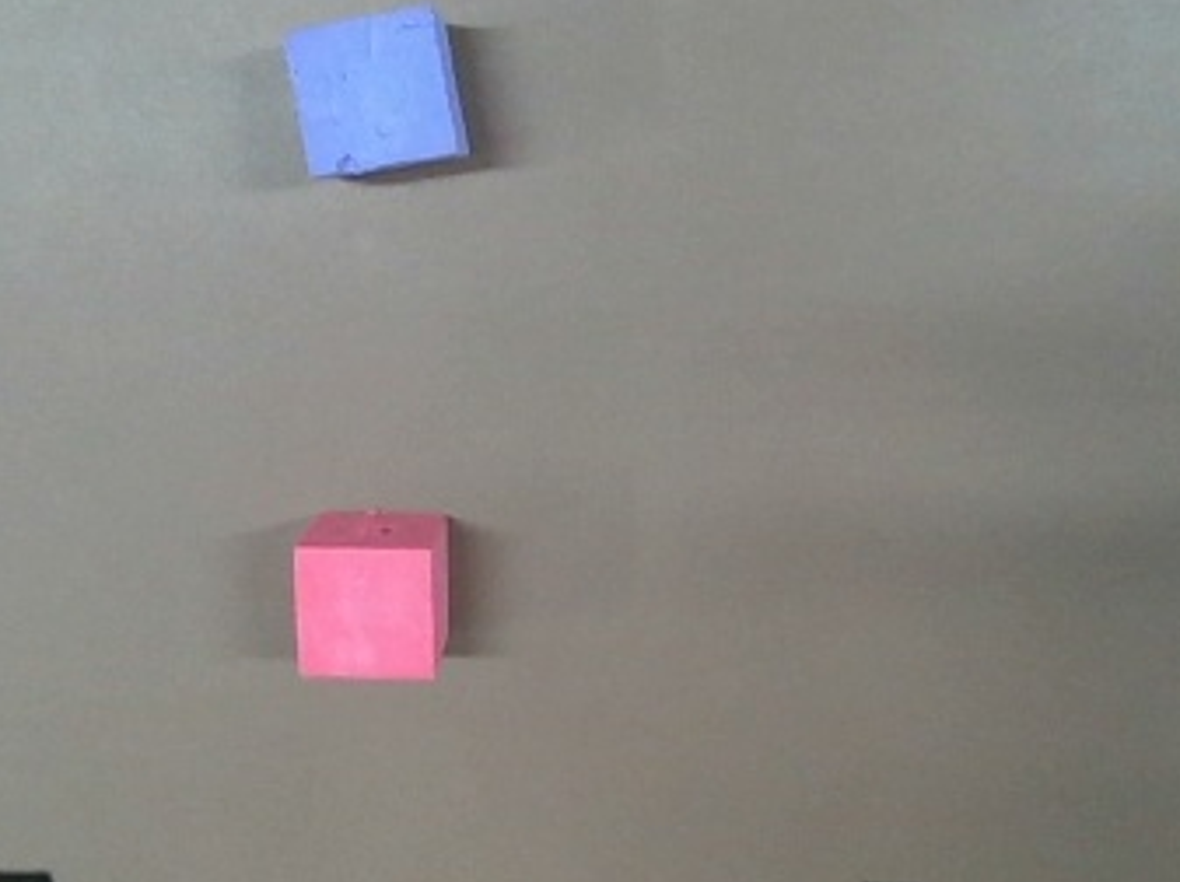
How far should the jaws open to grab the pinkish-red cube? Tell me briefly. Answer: Close to 0.068 metres.
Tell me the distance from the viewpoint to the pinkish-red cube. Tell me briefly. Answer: Roughly 0.583 metres from the viewpoint.
